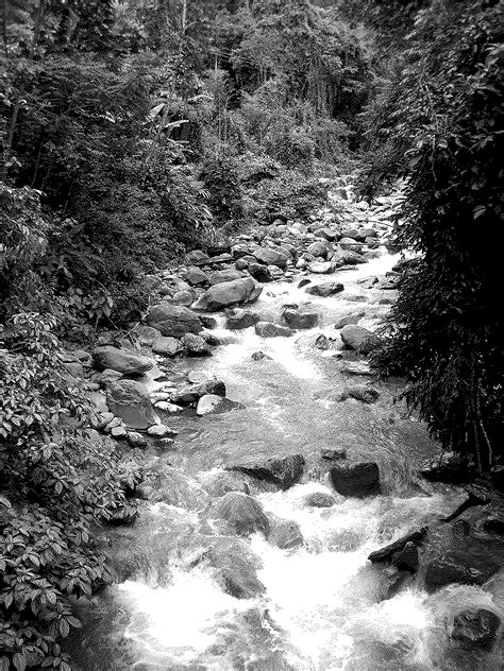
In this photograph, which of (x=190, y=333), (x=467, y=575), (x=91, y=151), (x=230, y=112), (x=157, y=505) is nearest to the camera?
(x=467, y=575)

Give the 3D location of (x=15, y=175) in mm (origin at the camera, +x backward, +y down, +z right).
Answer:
(-8617, -2595, -3836)

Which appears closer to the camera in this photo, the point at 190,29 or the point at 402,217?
the point at 402,217

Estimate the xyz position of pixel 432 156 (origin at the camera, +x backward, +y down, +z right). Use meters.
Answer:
(-3.83, -1.29, 1.30)

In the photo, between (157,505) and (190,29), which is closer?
(157,505)

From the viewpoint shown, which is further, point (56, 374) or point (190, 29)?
point (190, 29)

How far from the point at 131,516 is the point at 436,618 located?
3072mm

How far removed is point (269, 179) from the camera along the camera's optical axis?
66.7ft

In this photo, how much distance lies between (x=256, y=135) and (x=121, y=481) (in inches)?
812

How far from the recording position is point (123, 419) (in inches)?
286

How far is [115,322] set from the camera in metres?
9.80

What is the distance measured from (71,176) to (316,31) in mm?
22149

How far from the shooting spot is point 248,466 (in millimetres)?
6441

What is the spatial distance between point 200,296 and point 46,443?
8.12 meters

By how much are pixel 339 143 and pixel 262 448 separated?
2339cm

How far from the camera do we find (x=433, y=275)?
4551 millimetres

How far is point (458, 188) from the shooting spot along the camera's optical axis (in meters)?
4.00

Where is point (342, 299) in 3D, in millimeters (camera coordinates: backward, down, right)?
(-12180, -816, 2084)

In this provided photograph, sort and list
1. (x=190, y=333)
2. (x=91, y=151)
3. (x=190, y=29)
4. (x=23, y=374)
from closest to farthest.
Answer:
(x=23, y=374)
(x=91, y=151)
(x=190, y=333)
(x=190, y=29)

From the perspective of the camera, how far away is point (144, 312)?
10398 mm

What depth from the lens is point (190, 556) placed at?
529cm

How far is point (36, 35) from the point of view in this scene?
6.17 metres

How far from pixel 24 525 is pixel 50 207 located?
7018mm
